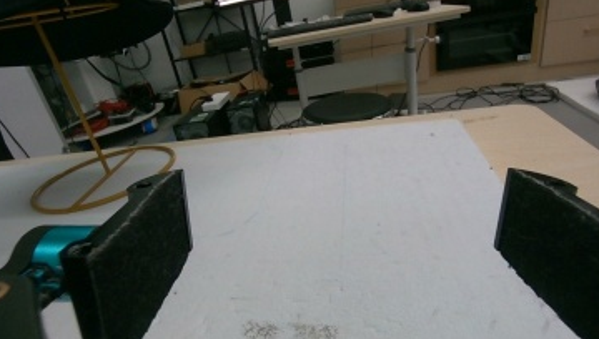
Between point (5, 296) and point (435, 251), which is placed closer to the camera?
point (5, 296)

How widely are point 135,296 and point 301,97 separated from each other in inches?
74.19

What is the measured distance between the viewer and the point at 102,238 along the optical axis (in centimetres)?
6.8

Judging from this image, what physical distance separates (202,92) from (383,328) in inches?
105.89

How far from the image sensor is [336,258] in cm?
23.0

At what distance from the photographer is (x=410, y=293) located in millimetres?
194

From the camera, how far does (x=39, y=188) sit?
0.420 metres

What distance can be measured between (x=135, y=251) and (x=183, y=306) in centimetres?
15.8

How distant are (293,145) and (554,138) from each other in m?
0.272

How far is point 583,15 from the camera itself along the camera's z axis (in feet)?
7.141

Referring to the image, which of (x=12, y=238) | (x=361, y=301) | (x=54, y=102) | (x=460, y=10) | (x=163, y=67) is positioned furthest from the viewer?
(x=163, y=67)

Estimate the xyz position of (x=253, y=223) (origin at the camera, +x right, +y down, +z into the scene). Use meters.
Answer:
(-0.036, 0.042, 0.284)

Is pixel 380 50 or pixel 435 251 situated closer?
pixel 435 251

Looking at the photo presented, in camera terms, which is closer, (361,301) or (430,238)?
(361,301)

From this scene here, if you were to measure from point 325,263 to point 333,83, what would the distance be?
177.1 centimetres

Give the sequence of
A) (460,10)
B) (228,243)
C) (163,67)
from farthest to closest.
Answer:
(163,67) > (460,10) > (228,243)

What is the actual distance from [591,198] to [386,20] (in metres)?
1.338

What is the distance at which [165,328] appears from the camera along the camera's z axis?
0.202 m

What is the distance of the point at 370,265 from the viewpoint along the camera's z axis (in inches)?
8.64

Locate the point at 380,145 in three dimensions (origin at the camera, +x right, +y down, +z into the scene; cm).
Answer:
(8.4, -2.5, 37.4)

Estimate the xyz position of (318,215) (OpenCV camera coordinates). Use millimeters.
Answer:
(15, 35, 279)

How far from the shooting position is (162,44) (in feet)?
10.427

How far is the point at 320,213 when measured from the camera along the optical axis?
0.919 ft
